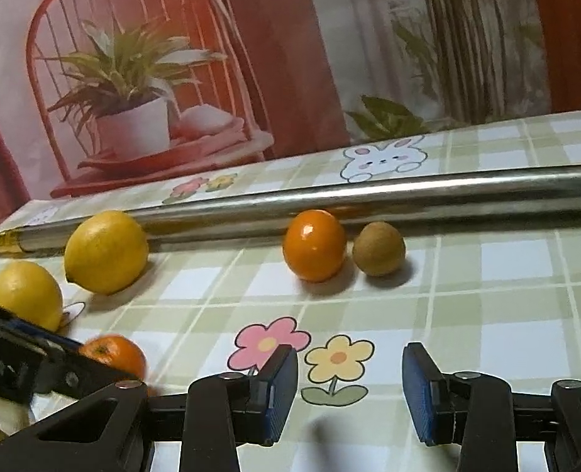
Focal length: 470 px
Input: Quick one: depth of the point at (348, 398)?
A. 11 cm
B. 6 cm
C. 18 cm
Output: C
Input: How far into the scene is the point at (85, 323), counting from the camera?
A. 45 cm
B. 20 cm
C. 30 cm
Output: C
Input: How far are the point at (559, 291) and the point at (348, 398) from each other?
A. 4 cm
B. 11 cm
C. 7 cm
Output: B
